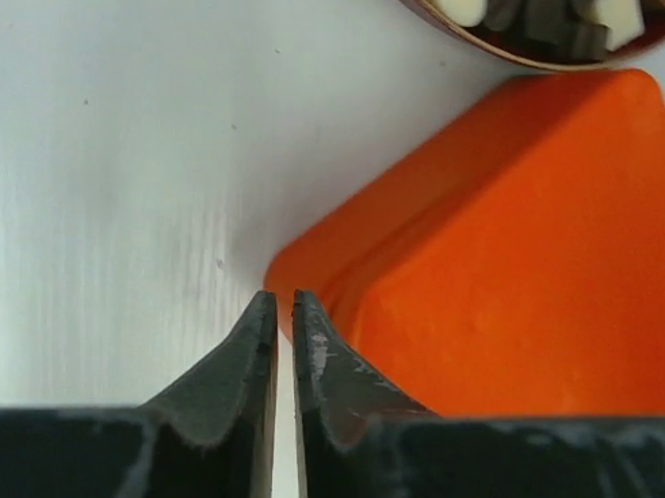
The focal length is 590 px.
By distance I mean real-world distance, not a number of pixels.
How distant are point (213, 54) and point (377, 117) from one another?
80 millimetres

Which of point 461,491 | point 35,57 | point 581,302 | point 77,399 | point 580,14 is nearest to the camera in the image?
point 461,491

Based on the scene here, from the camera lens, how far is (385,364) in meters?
0.21

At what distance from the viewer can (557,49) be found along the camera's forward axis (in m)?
0.28

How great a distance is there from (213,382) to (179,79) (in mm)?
168

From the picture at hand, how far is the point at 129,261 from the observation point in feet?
0.75

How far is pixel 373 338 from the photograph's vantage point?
8.06 inches

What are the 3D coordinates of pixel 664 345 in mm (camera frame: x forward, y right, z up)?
(286, 155, -45)

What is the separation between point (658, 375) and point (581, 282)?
0.08 m

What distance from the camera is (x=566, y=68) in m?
0.28

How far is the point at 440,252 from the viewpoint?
0.21m

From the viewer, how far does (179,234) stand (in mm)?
236

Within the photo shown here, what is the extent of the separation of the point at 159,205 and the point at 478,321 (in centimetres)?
13.3

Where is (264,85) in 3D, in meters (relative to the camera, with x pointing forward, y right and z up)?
(0.240, -0.029, 0.068)

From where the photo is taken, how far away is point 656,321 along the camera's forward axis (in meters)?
0.28

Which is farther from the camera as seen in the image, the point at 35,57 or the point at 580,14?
the point at 580,14

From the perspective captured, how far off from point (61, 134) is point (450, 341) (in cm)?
16.4

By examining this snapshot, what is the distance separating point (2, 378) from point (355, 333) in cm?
13.6

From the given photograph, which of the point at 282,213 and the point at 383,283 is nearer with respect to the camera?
the point at 383,283

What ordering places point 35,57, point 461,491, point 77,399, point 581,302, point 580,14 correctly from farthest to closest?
point 580,14, point 581,302, point 77,399, point 35,57, point 461,491

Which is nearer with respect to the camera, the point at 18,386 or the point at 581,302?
the point at 18,386

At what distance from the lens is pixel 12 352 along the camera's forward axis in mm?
216

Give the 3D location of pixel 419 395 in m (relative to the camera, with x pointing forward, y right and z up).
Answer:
(0.219, 0.031, -0.054)
